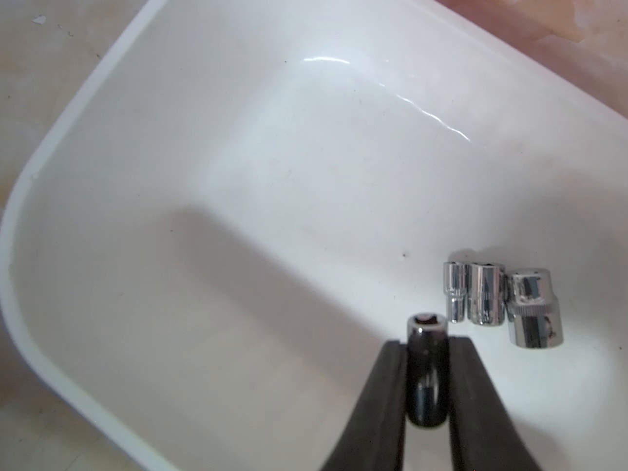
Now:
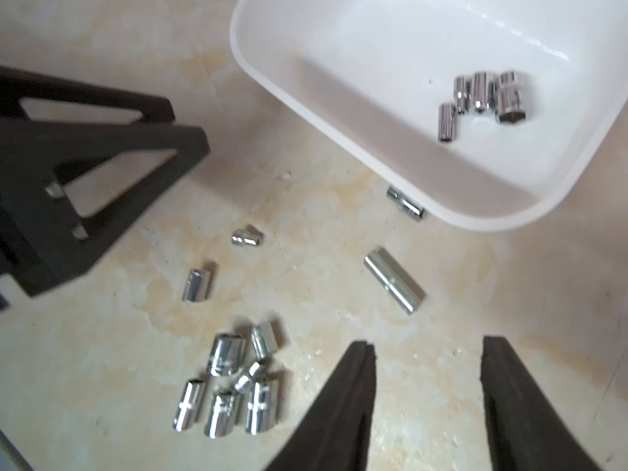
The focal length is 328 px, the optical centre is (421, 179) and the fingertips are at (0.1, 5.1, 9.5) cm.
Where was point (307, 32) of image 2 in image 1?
[190, 164]
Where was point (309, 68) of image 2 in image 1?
[200, 224]
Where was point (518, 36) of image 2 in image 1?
[547, 197]
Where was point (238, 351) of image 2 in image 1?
out of view
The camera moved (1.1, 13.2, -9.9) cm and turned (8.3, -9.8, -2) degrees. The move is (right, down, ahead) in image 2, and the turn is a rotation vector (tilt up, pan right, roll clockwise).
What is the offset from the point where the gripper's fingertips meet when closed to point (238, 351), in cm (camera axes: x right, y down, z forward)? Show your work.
Same point in image 1: out of view, so can't triangulate
Depth ≈ 21.8 cm
Right of the camera ≈ -12.2 cm
Down from the camera ≈ 10.7 cm
Offset = (right, down, depth) - fingertips = (-12.2, 10.7, 21.8) - (0.1, 5.1, 9.5) = (-12.3, 5.6, 12.3) cm
If I closed now, would that point be between the fingertips? no
